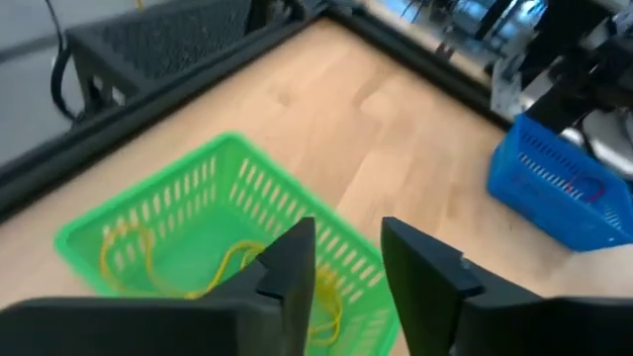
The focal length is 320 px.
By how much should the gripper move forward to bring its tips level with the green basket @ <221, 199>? about 4.5 in
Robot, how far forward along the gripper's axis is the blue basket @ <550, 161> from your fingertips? about 11.6 in
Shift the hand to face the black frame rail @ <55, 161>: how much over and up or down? left by 6.8 in, up by 0.0 in
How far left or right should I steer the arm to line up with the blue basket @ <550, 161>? right by 11.2 in
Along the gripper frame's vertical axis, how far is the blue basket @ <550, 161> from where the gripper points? down by 2.3 in
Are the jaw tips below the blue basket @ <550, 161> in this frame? yes
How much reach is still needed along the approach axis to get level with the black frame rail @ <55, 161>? about 3.6 in
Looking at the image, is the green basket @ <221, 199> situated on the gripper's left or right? left
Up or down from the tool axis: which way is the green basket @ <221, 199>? down
